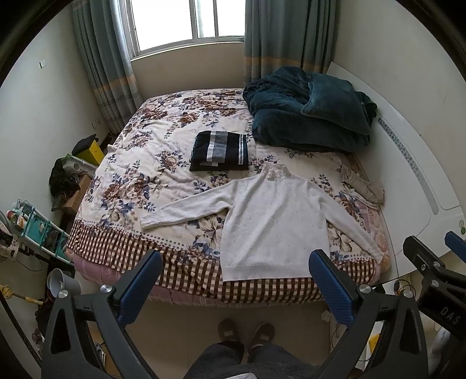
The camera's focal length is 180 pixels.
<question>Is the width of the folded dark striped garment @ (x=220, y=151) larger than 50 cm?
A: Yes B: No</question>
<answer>B</answer>
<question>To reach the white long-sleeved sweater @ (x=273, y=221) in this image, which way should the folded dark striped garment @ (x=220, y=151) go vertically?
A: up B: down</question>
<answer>B</answer>
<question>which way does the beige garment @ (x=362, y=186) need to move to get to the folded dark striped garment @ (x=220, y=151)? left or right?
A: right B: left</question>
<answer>B</answer>
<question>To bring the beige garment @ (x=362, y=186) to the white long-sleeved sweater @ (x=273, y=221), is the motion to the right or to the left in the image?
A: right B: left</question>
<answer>B</answer>
